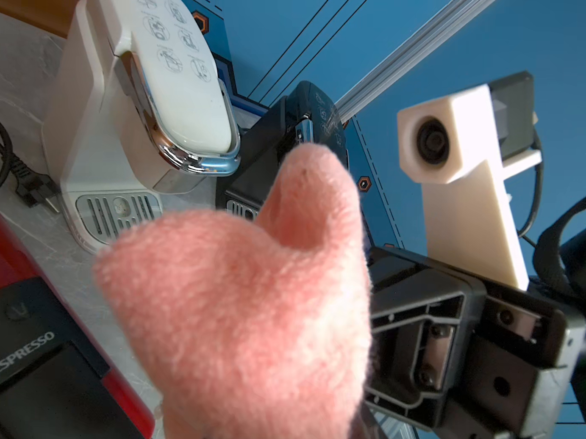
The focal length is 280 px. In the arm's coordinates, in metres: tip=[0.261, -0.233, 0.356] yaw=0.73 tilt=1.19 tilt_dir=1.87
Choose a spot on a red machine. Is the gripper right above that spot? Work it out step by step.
Red machine: pixel (19, 394)
Where the gripper would land: (134, 421)
Offset right in the image ≈ -0.060 m
Offset up in the image ≈ 0.011 m
Image right, in the arm's axes = (cos(yaw), sin(yaw)) = (cos(0.73), sin(0.73)) = (0.745, 0.667)
Image up, in the arm's axes = (-sin(yaw), cos(yaw)) = (-0.667, 0.745)
Move = offset right × image right + offset up × image up = -0.060 × (0.745, 0.667) + 0.011 × (-0.667, 0.745) = (-0.052, -0.032) m
Target = tip + move = (0.261, -0.233) + (-0.052, -0.032) = (0.209, -0.265) m
Length of the move = √((-0.052)² + (-0.032)²) = 0.061 m
Lined up (within 0.02 m)? 0.061 ≥ 0.02, so no
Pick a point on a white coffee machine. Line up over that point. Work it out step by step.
White coffee machine: pixel (140, 129)
Where the gripper would land: (134, 421)
Offset right in the image ≈ -0.053 m (measured parallel to the ground, though from here the point appears right of the landing spot)
Offset up in the image ≈ 0.209 m
Image right, in the arm's axes = (cos(yaw), sin(yaw)) = (cos(0.73), sin(0.73)) = (0.745, 0.667)
Image up, in the arm's axes = (-sin(yaw), cos(yaw)) = (-0.667, 0.745)
Move = offset right × image right + offset up × image up = -0.053 × (0.745, 0.667) + 0.209 × (-0.667, 0.745) = (-0.179, 0.120) m
Target = tip + move = (0.261, -0.233) + (-0.179, 0.120) = (0.082, -0.113) m
Length of the move = √((-0.179)² + 0.120²) = 0.216 m
Lined up to begin with (within 0.02 m)? 0.216 ≥ 0.02, so no
